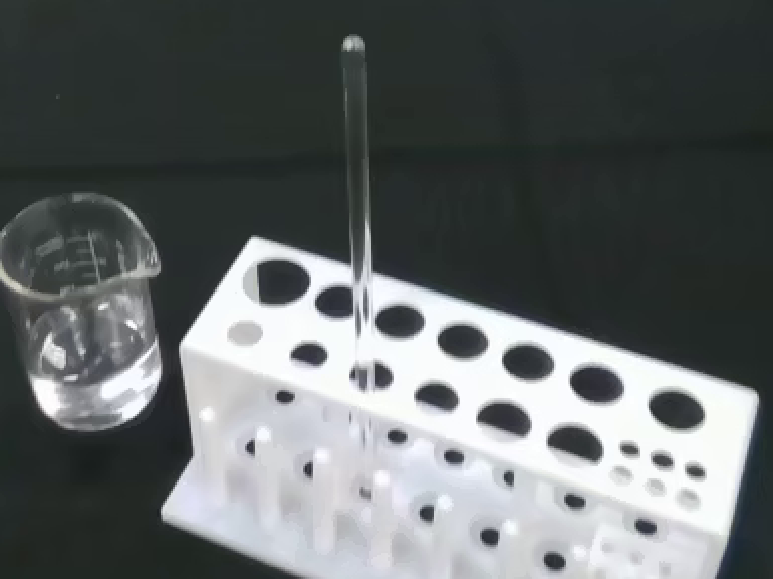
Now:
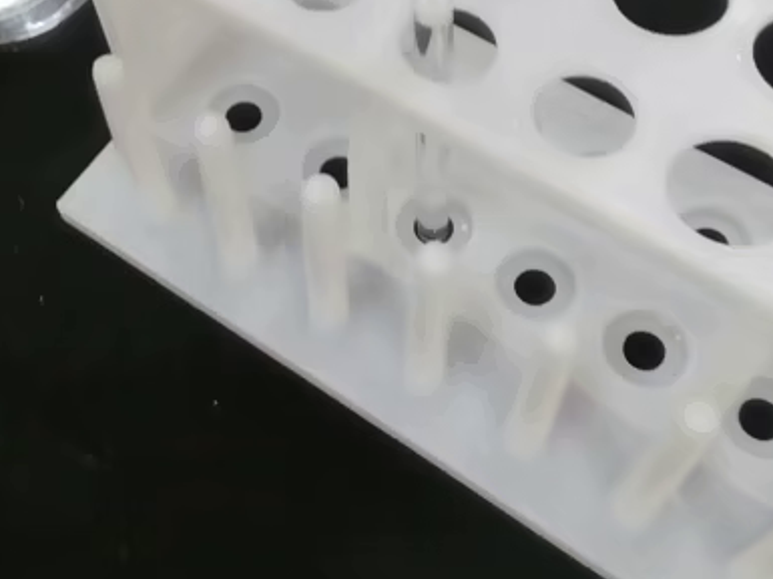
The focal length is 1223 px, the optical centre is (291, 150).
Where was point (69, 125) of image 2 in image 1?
[155, 467]
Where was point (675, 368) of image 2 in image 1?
[505, 538]
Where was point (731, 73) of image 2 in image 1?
[494, 371]
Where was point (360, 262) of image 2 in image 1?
[338, 512]
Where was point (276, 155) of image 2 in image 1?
[277, 465]
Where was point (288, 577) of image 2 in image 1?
out of view
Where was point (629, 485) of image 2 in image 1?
out of view
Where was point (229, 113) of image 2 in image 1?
[247, 446]
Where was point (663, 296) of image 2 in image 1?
[495, 505]
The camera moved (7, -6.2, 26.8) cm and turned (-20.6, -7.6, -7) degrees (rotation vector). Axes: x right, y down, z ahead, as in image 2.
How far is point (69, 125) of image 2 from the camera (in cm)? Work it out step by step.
Match in image 1: (155, 467)
Lens distortion: small
Corrected for the turn = (155, 467) rotated by (20.6, 7.6, 7) degrees = (311, 11)
Disparity in x = 311 − 69 = 242 px
Pixels from centre = 311 − 291 = 20 px
Depth = (focal length × move right − pixels from centre × move ahead) / disparity = (1223 × 7 − 20 × 26.8) / 242 = (8561 − 536) / 242 = 8025 / 242 = 33.2 cm
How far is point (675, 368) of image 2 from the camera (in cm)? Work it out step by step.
Match in image 1: (505, 538)
Lens distortion: small
Corrected for the turn = (505, 538) rotated by (20.6, 7.6, 7) degrees = (641, 123)
Disparity in y = 123 − 368 = -245 px
Pixels from centre = 123 − 150 = -27 px
Depth = (focal length × move down − pixels from centre × move ahead) / disparity = (1223 × (-6.2) − (-27) × 26.8) / (-245) = (-7582.6 − (-723.6)) / (-245) = -6859 / (-245) = 28.0 cm
